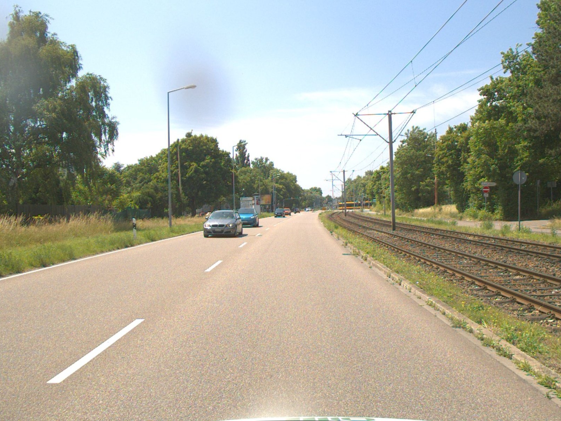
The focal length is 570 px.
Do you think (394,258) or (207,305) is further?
(394,258)

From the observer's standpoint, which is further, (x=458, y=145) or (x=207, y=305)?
(x=458, y=145)

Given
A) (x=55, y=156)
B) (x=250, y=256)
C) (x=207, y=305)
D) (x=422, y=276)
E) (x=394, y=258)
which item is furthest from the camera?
(x=55, y=156)

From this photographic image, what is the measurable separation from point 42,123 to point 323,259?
32821mm

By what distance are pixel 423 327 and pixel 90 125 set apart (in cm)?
3390

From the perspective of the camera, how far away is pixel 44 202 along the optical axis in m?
48.3

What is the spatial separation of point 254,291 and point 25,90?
103 ft

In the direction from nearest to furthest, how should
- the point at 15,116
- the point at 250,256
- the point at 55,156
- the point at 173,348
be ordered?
the point at 173,348 → the point at 250,256 → the point at 15,116 → the point at 55,156

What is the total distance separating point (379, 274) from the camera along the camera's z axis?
13.3m

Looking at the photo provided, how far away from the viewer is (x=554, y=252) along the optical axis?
1562 centimetres

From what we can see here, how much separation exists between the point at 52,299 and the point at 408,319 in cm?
593

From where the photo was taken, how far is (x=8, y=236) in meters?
22.0

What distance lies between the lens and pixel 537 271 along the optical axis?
12.2m

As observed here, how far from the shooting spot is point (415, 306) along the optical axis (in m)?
8.78

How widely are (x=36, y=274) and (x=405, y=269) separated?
863cm

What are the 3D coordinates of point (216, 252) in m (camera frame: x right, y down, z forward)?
(-2.18, 1.37, 19.45)

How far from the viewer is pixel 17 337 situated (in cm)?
691

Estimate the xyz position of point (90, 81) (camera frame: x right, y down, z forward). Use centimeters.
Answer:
(-1311, -846, 3952)

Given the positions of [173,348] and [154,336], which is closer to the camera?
[173,348]

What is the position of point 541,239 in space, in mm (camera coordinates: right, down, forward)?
(10230, 1070, 21814)

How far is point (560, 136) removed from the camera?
128 ft

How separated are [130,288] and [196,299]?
2.03m

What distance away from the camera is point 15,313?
837 centimetres
